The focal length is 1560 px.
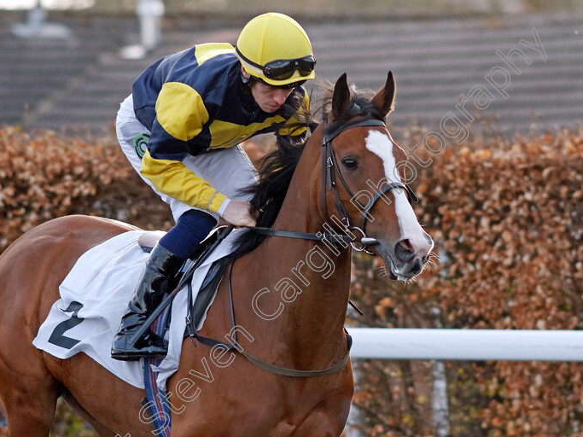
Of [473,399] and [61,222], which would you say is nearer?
[61,222]

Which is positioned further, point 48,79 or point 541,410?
point 48,79

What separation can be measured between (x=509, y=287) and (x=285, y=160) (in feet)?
11.0

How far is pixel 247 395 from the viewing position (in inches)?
216

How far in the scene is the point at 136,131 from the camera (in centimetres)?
688

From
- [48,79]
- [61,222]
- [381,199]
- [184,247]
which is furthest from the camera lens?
[48,79]

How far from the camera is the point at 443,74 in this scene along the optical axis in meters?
19.9

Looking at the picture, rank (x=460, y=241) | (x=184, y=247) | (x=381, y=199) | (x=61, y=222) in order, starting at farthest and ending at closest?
(x=460, y=241)
(x=61, y=222)
(x=184, y=247)
(x=381, y=199)

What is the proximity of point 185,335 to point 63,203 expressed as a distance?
400 centimetres

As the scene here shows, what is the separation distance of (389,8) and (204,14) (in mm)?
14666

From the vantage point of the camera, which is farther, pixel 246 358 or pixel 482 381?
pixel 482 381

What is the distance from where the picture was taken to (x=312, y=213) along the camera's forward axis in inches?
219

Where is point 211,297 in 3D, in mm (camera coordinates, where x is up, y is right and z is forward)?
(-299, -304, 5918)

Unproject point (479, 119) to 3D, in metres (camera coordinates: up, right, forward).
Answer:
(0.60, 1.14, 9.49)

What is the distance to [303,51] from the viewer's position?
18.7ft

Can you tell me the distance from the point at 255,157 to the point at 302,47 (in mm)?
3791

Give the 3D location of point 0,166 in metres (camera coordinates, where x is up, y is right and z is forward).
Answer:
(0.33, -1.81, 9.67)

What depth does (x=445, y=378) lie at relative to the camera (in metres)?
9.27

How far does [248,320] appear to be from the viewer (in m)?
5.75

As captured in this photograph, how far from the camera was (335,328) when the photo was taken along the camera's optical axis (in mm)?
5664

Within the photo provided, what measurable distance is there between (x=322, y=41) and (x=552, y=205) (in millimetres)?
14892

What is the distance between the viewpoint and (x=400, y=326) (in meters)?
9.46

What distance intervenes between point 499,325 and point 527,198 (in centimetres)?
79
